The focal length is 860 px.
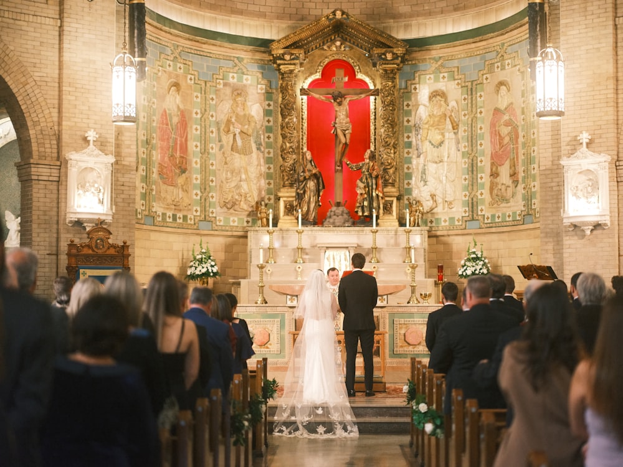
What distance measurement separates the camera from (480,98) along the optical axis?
59.9ft

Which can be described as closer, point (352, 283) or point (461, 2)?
point (352, 283)

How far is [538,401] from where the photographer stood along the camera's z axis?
3.98 metres

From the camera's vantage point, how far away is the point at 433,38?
18797 mm

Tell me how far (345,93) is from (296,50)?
149 centimetres

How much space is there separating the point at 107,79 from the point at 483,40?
7.92 meters

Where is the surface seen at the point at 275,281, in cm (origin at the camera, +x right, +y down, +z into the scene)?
(-71, 94, 1670)

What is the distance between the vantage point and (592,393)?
329 centimetres

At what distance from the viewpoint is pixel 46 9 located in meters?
14.8

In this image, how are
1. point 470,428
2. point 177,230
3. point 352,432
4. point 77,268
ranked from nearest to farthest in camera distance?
point 470,428 < point 352,432 < point 77,268 < point 177,230

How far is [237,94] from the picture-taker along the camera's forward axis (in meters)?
18.8

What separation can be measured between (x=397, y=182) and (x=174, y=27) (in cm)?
573

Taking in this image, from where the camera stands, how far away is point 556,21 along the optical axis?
51.3ft

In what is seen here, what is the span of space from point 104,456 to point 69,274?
35.5 ft

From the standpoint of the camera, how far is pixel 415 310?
46.1 ft

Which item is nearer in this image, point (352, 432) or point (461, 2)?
point (352, 432)

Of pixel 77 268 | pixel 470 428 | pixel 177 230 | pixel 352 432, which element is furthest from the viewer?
pixel 177 230

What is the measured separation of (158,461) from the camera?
3.60m

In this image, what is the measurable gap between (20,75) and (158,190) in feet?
12.2

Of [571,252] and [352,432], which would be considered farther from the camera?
[571,252]

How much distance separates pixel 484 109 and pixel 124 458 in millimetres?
15751

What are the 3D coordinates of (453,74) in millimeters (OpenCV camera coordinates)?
(3075, -3438, 18609)

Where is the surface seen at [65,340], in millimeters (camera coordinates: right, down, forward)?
(-1378, 597, 4816)
